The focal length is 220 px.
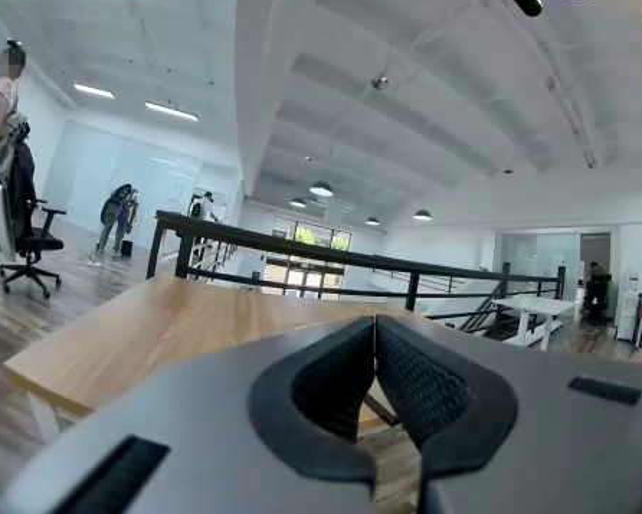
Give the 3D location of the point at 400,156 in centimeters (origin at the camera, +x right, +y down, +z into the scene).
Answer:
(197.2, -255.4, 485.6)

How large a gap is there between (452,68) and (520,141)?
7.639 feet

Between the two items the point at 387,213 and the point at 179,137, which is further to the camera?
the point at 387,213

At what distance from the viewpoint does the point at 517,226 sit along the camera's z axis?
3939 mm

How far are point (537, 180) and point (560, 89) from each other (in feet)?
10.616

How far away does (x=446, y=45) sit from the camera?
160.4 centimetres

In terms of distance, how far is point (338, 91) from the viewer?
3.053 m

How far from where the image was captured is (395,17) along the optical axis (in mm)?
1499

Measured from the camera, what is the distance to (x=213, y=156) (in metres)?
4.937

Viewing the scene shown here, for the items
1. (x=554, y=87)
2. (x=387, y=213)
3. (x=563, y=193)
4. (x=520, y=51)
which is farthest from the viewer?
(x=387, y=213)

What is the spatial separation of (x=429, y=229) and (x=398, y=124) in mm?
3599

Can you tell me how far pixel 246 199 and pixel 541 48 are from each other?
7.408m

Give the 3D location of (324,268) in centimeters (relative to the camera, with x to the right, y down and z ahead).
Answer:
(10.1, 35.2, 671.9)

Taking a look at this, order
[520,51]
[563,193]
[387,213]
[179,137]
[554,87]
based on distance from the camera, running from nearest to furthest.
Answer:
[520,51] → [554,87] → [563,193] → [179,137] → [387,213]

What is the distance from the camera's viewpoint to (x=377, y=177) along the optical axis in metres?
6.095

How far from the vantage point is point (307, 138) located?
16.261 feet

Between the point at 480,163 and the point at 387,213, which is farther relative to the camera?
the point at 387,213

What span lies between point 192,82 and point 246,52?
13.282 ft

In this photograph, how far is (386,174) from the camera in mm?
5957

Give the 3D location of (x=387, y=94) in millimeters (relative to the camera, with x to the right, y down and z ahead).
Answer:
(1050, -2814, 2978)

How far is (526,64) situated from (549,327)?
11.688ft

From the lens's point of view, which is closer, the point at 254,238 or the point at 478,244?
the point at 254,238

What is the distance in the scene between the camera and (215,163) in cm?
501.0
